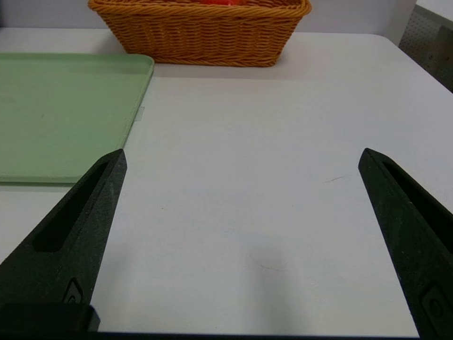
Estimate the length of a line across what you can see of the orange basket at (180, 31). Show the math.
Physical span ≈ 24.3 cm
Edge pixels: (113, 33), (291, 33)
Span in the image = 291 - 113 = 178 px
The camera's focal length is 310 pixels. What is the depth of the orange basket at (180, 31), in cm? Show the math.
Depth = focal length · physical span / span in the image = 310 · 24.3 / 178 = 42.3 cm
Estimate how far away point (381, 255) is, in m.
0.218
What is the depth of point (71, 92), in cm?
38.3
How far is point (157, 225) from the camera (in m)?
0.236
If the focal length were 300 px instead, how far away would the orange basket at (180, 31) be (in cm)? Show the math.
Depth = focal length · physical span / span in the image = 300 · 24.3 / 178 = 41.0 cm
